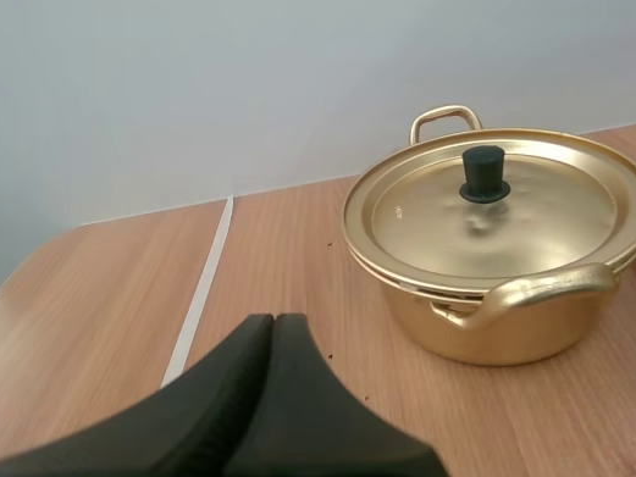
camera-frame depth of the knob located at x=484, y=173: Maybe 254 millimetres.
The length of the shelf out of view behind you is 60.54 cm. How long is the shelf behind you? The shelf behind me is 60.54 cm long.
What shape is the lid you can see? The lid is round.
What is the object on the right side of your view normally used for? It is a pot, normally used for cooking food such as soup or noodles.
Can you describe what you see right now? I see a gold-colored pot with a lid and a black knob on a wooden surface, with a pale wall behind it, a white strip on the left and dark gripper fingers in the foreground.
